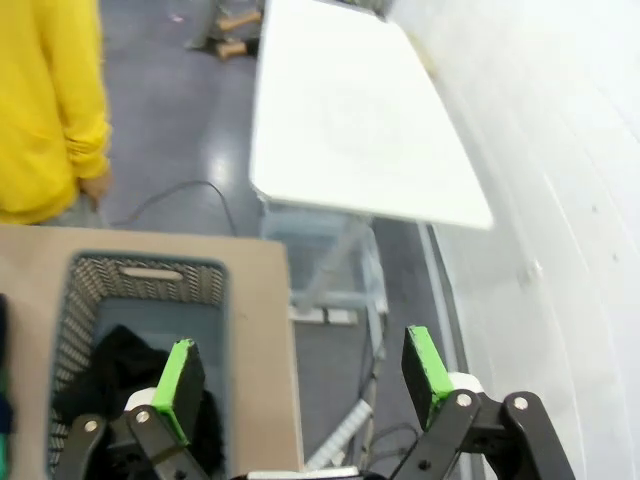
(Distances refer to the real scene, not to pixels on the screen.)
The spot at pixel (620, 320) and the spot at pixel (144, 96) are two hundred sixty-five centimetres apart.
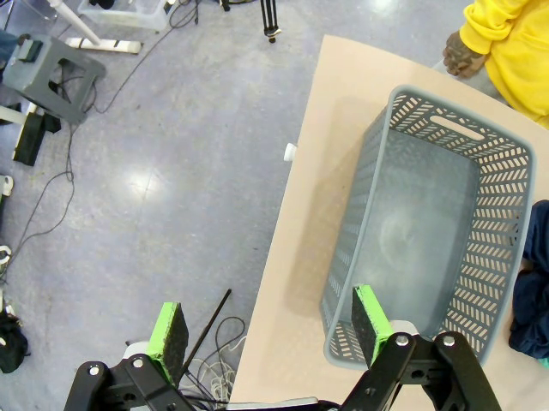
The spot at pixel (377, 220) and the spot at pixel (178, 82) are one hundred twenty-two centimetres apart.
